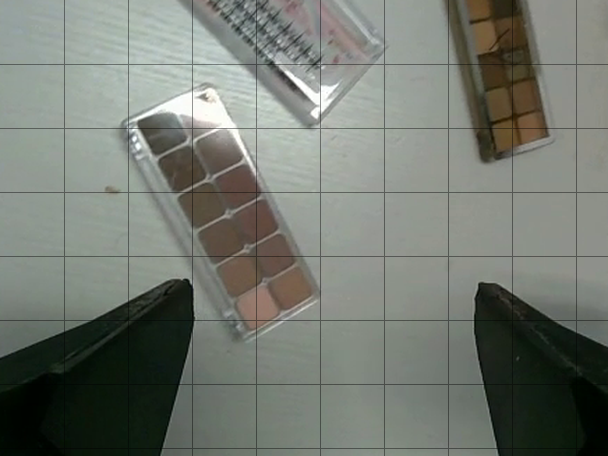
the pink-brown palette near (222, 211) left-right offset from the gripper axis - Left 0.06 m.
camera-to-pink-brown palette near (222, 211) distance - 0.29 m.
